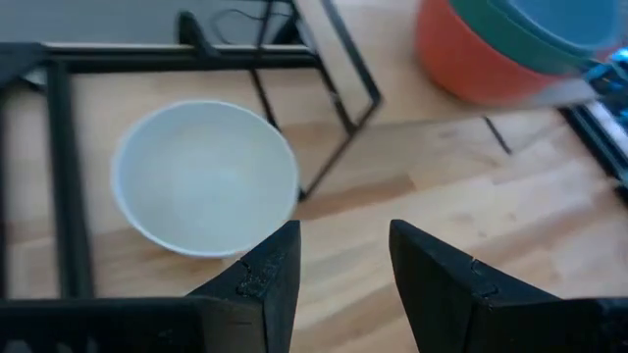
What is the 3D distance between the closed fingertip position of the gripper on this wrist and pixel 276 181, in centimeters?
21.3

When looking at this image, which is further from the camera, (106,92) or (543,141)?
(543,141)

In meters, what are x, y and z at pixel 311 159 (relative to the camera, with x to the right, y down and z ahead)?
(-0.007, -0.026, 0.406)

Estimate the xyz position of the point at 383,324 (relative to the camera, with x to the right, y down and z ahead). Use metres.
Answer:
(0.071, 0.155, 0.339)

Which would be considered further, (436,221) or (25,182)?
(436,221)

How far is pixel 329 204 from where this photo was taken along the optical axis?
38.5 centimetres

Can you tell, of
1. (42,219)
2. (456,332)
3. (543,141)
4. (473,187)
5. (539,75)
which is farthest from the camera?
(543,141)

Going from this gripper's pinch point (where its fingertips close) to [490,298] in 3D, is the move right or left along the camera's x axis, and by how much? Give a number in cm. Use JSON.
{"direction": "right", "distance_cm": 2.2}

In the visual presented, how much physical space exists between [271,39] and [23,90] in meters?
0.283

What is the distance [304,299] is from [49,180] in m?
0.271

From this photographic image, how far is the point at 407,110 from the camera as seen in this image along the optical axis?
273 millimetres

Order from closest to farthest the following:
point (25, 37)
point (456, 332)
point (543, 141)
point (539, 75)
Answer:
point (456, 332), point (539, 75), point (25, 37), point (543, 141)

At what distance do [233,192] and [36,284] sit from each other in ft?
0.590

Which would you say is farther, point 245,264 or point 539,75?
point 539,75

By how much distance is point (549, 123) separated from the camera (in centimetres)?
62.1

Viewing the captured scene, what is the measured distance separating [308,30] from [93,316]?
0.887ft

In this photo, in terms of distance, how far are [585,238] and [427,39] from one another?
45.1 cm

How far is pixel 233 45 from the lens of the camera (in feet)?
1.381

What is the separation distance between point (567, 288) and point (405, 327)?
0.898ft

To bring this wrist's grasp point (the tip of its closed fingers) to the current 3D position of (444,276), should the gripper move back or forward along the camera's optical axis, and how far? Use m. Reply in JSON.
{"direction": "back", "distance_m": 0.041}

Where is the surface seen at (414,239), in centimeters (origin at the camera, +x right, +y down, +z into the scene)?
(2.7, 1.7, 8.8)

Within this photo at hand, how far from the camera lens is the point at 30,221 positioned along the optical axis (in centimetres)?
27.9

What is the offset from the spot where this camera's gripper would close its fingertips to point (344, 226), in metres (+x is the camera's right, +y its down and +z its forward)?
(0.023, 0.036, 0.269)

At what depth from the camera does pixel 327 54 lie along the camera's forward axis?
25.1cm

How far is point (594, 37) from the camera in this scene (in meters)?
0.244

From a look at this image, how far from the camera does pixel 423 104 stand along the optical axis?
28.4 centimetres

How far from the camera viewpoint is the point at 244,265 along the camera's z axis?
72mm
